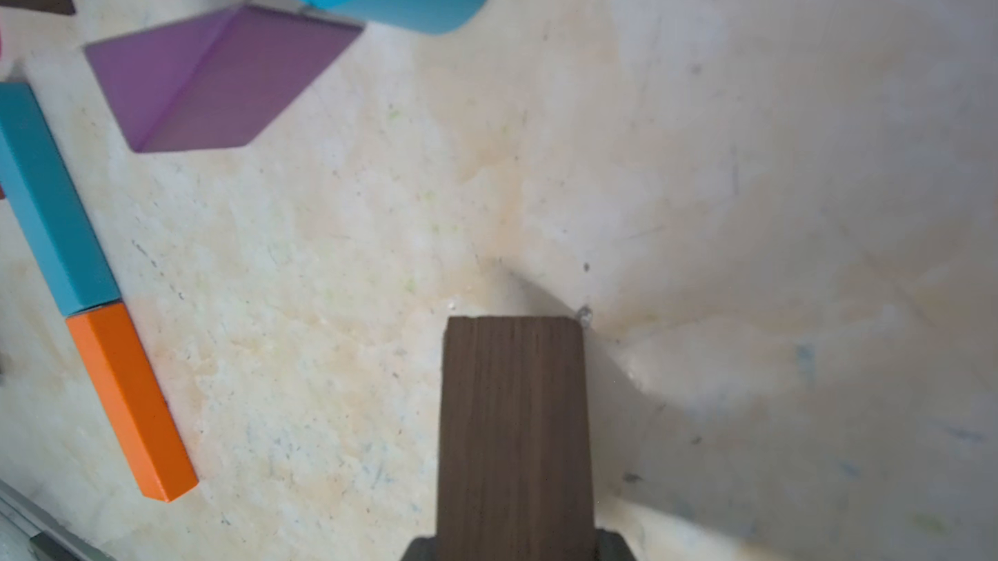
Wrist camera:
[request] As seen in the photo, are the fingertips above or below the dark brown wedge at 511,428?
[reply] below
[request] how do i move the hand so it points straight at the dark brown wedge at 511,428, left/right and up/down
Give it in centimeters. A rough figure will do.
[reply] 0 left, 3 up
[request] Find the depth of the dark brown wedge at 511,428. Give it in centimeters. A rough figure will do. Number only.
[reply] 9
